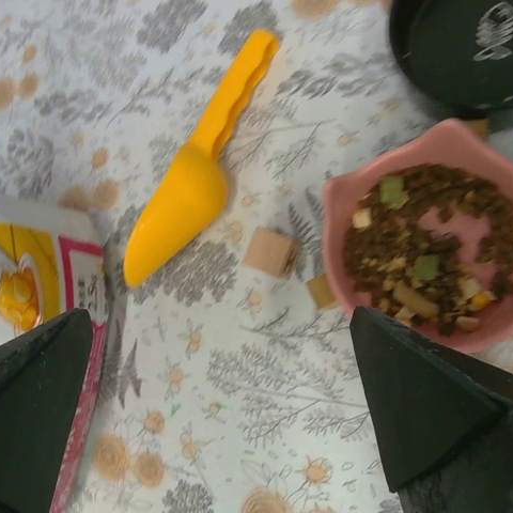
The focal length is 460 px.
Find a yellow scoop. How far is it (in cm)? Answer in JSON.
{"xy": [186, 205], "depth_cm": 34.5}
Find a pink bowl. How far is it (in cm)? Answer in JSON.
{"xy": [450, 146], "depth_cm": 26.9}
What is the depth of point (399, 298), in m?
0.29
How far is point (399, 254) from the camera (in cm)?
29.2
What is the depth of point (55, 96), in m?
0.49
